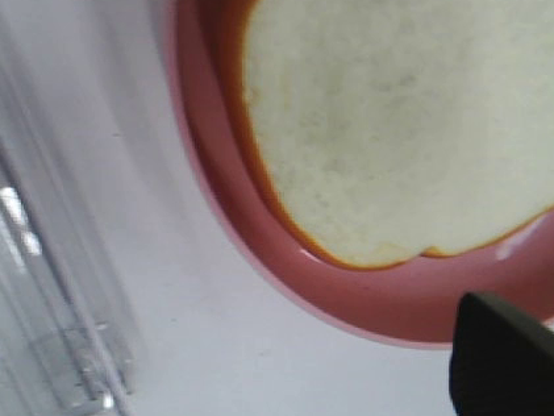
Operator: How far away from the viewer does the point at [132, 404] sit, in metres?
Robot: It's about 0.246 metres away.
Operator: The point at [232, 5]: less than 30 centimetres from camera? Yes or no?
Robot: yes
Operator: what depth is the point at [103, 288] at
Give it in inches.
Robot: That's 9.0 inches.
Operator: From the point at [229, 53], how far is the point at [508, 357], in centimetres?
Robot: Around 12.1 centimetres.
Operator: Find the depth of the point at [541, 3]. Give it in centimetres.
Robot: It's 20.4 centimetres away.
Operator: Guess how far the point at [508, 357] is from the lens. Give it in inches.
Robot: The depth is 4.2 inches.
